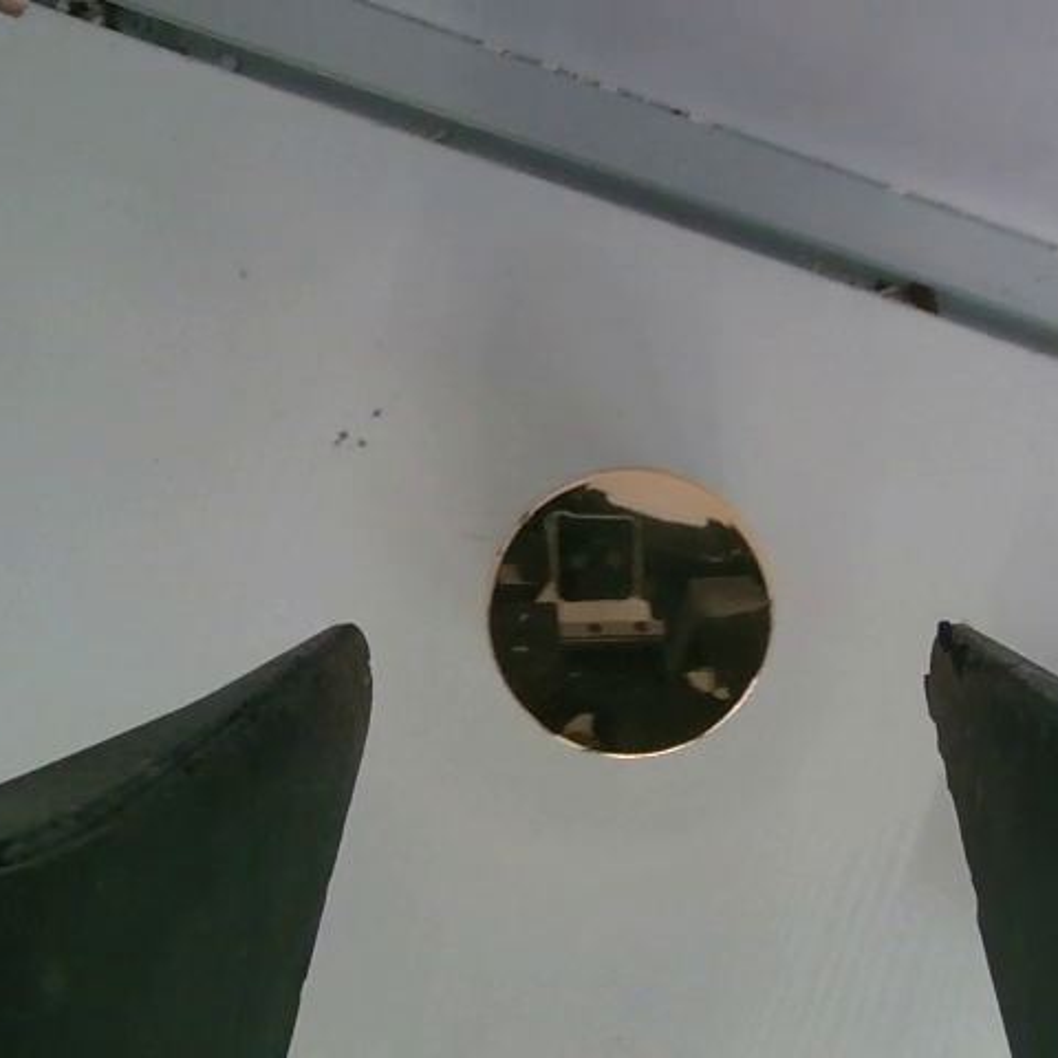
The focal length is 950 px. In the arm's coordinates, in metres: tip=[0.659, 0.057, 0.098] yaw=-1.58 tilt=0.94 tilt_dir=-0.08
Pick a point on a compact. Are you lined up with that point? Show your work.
Compact: at (631, 611)
Going straight down, the gripper lands at: (635, 636)
Error right in the picture ~ -0.001 m
Error up in the picture ~ 0.005 m
Picture right, in the arm's axes = (cos(yaw), sin(yaw)) = (cos(-1.58), sin(-1.58)) = (-0.009, -1.000)
Picture up, in the arm's axes = (-sin(yaw), cos(yaw)) = (1.000, -0.009)
Move = error right * picture right + error up * picture up = -0.001 * (-0.009, -1.000) + 0.005 * (1.000, -0.009) = (0.005, 0.001) m
New position = tip + move = (0.659, 0.057) + (0.005, 0.001) = (0.664, 0.058) m
Length of the move = sqrt(0.005**2 + 0.001**2) = 0.005 m
Lined up (within 0.02 m)? 0.005 < 0.02, so yes
